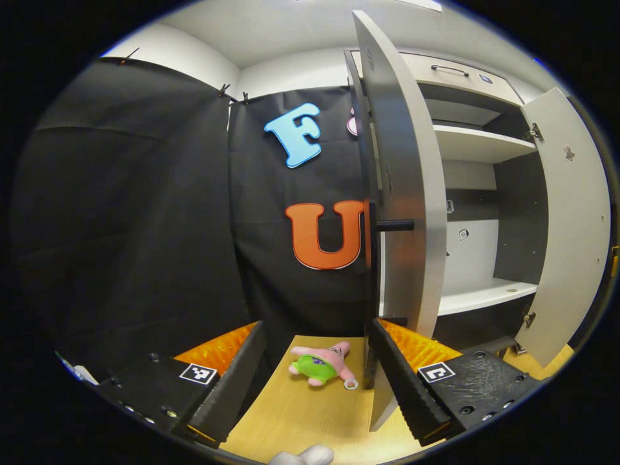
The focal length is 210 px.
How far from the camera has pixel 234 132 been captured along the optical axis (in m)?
0.84

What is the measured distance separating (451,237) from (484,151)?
0.34 meters

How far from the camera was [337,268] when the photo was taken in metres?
0.82

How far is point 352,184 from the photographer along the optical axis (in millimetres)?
806

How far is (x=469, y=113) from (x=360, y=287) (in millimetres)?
859

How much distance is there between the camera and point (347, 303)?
83.0 cm

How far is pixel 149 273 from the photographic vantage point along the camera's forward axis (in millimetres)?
470

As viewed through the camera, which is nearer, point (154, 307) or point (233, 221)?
point (154, 307)

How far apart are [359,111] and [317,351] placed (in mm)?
740

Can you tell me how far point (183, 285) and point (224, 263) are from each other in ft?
0.68

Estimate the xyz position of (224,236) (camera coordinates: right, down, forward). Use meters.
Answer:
(-0.337, 0.015, 0.765)

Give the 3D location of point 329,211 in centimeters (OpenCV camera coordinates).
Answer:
(7.8, -9.6, 82.0)

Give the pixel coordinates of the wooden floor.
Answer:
(310, 420)

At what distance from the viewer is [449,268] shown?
0.58m

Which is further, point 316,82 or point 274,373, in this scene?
point 316,82

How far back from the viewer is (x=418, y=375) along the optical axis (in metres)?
0.06

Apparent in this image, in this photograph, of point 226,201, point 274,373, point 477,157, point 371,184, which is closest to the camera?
point 371,184

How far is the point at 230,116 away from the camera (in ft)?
2.73
